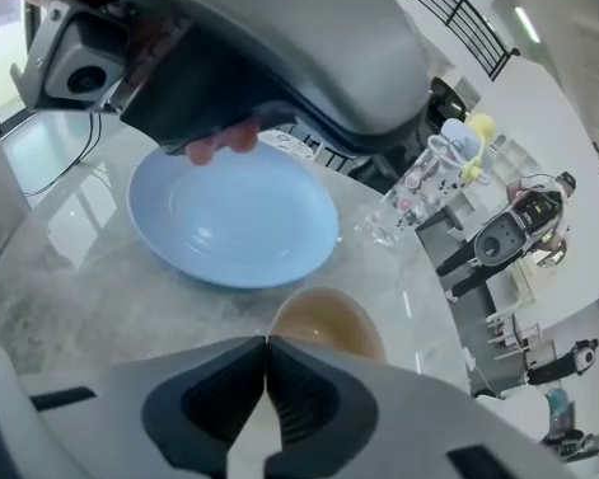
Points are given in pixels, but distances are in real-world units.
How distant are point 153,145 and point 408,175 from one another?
0.391m

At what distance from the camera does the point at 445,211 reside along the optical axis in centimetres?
97.9

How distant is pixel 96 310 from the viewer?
0.324 ft

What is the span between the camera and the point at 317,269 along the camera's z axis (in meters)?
0.235

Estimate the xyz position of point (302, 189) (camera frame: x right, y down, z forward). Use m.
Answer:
(0.005, -0.074, 0.283)

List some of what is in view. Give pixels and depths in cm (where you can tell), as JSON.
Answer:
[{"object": "light blue plate", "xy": [235, 221], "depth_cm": 21.7}, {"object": "small brown bowl", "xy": [330, 320]}]

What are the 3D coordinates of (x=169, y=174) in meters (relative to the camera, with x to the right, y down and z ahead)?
(-0.157, -0.082, 0.196)

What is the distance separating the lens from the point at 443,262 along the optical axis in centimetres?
224.5

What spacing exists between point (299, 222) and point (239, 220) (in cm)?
8.0

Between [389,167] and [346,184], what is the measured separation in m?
0.498

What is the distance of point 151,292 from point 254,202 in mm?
165

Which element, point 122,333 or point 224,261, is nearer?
point 122,333

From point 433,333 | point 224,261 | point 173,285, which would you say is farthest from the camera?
point 433,333

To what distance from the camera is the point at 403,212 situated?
277 millimetres

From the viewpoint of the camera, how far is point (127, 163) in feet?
0.627

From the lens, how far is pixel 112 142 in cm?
19.6

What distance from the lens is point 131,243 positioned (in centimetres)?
14.5

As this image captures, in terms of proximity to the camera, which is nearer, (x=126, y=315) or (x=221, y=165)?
(x=126, y=315)
